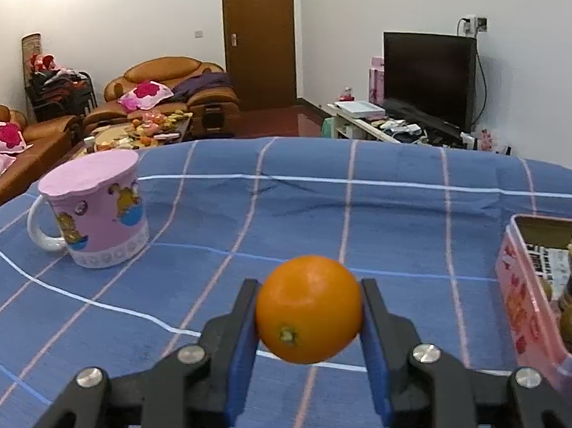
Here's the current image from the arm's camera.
A robot reported the pink printed mug at (92,195) as the less distant object compared with the orange at (311,301). Was that report accurate? Return JSON. Answer: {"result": "no"}
If the image's left-right axis were kept as is, which side of the dark television at (429,71) would the orange at (311,301) be on: left or right? Return JSON. Answer: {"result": "left"}
Which way, left or right, should the pink printed mug at (92,195) be pushed, as seen from the camera, to bring it to the middle of the picture? Return JSON. Answer: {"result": "right"}
Which of the dark television at (429,71) or the pink printed mug at (92,195) would a ball rolled straight from the camera at constant speed hit first, if aimed at each in turn? Return JSON. Answer: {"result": "the pink printed mug"}
If the items were listed from top to bottom as they appear in the image, would the pink printed mug at (92,195) come before the dark television at (429,71)? Return JSON. Answer: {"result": "no"}
If the wrist rolled 180 degrees so the camera is upside down, would the orange at (311,301) show up to the right or left of the dark television at (429,71)? Return JSON. Answer: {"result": "right"}
